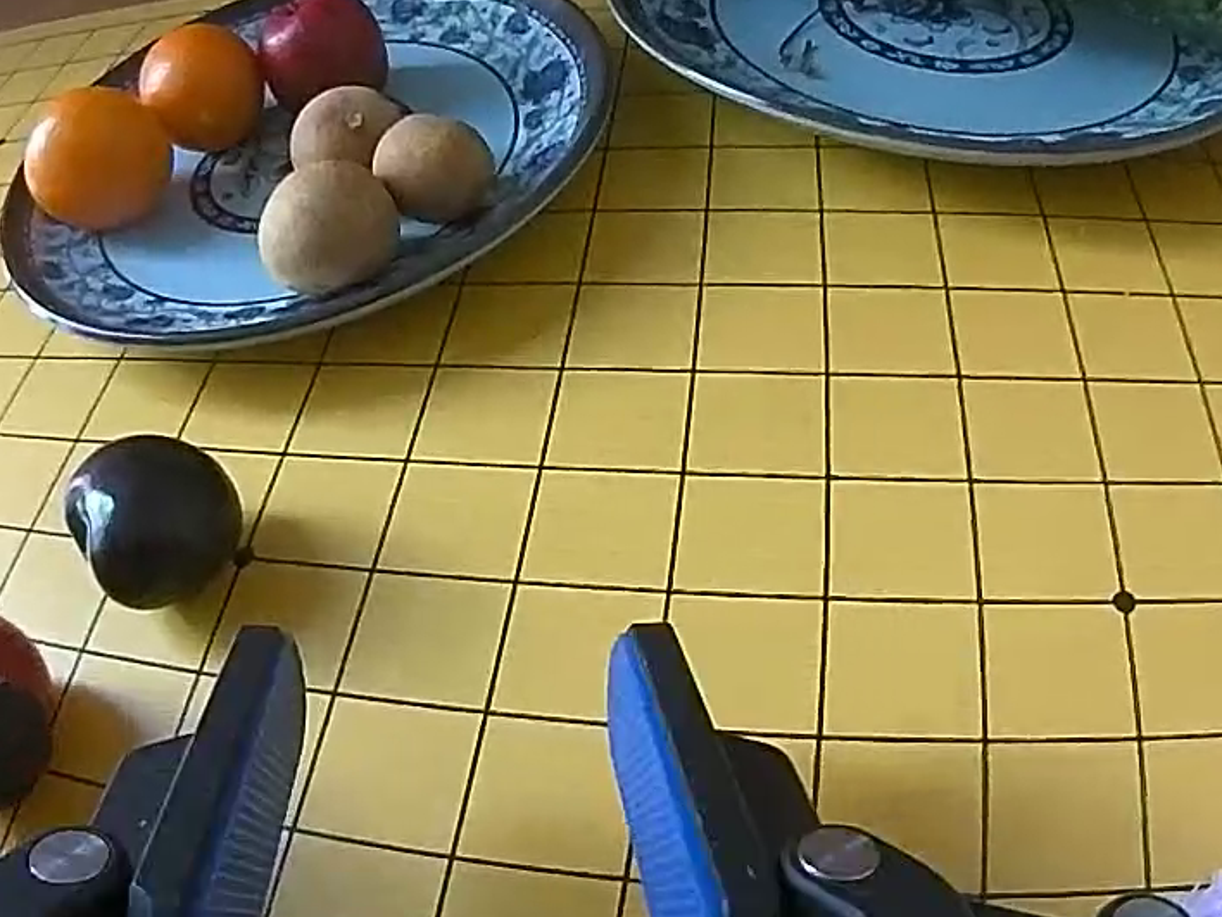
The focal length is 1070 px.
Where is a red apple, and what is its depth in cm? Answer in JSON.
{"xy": [320, 44], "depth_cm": 23.8}
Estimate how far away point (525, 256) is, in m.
0.213
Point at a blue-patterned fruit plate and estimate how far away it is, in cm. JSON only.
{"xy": [875, 50], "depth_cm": 23.2}
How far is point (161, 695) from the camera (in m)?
0.160
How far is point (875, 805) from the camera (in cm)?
12.6
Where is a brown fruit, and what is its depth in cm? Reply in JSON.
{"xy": [435, 168], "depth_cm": 20.3}
